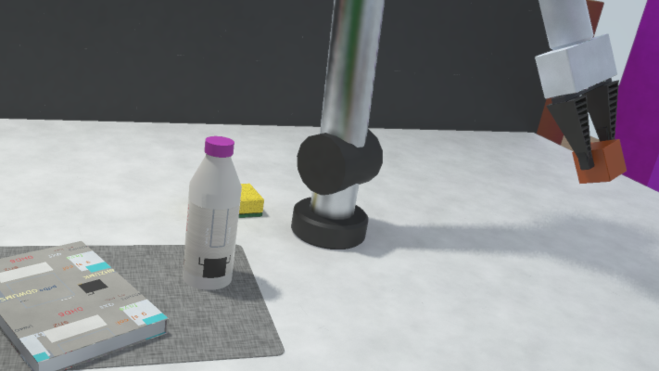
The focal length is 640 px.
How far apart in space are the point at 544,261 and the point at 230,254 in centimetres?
46.5

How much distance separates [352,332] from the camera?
2.167 ft

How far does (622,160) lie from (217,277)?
43.4 cm

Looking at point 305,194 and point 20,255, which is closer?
point 20,255

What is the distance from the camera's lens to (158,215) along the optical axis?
84.6cm

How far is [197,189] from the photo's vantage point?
0.65 meters

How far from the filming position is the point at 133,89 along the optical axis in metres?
1.18

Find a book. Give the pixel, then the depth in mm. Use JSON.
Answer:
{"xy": [69, 308], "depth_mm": 591}

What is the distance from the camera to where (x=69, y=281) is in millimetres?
632

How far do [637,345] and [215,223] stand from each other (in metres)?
0.49

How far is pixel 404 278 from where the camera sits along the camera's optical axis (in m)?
0.79

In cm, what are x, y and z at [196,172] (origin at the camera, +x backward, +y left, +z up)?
(-66.2, 13.8, 1.3)

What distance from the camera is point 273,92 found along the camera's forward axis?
4.242ft

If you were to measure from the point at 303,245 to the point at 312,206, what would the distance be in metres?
0.05

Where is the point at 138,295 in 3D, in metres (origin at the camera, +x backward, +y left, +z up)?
(-0.629, 0.190, -0.109)

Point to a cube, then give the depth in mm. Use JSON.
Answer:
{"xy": [602, 162], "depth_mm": 620}

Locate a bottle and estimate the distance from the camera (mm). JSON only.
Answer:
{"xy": [212, 218], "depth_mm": 660}

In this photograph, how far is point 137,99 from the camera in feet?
3.90
